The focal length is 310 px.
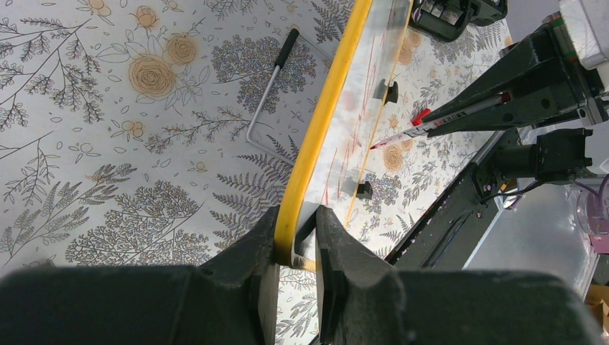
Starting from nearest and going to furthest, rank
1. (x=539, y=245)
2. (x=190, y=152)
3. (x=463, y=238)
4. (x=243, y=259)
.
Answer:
(x=243, y=259) → (x=190, y=152) → (x=463, y=238) → (x=539, y=245)

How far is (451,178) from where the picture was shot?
1.745 feet

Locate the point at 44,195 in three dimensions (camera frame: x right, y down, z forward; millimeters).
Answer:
(-205, 16, 239)

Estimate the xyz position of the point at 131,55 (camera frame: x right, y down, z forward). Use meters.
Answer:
(-0.158, -0.109, 0.276)

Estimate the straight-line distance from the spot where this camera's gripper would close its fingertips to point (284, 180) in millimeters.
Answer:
207

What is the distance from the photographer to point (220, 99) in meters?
0.318

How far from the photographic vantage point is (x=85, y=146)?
0.836 feet

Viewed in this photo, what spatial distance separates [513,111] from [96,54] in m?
0.345

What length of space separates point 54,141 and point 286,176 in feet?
0.699

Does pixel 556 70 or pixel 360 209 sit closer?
pixel 556 70

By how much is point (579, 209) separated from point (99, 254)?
3.518 feet

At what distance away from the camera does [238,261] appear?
8.0 cm

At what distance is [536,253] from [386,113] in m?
0.536

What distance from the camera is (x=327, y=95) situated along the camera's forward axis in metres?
0.111

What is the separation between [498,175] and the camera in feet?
1.939

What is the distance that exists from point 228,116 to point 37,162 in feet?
0.530

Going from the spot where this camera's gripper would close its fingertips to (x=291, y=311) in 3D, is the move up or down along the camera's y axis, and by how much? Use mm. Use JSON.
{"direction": "down", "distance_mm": 136}

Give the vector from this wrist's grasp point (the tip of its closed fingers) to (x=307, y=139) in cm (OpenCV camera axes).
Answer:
(0.3, -3.2, -4.0)

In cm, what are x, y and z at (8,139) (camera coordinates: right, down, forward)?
(-22.4, -2.7, 23.0)

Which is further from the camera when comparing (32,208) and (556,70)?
(32,208)

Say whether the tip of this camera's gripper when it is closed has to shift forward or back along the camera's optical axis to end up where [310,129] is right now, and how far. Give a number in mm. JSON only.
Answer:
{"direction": "back", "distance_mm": 39}

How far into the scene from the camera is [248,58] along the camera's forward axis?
13.30 inches

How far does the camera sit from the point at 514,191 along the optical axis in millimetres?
628

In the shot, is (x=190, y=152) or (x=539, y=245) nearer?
(x=190, y=152)

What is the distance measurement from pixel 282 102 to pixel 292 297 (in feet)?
0.739

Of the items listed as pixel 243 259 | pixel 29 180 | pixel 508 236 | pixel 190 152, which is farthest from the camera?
pixel 508 236

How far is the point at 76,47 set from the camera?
255 mm
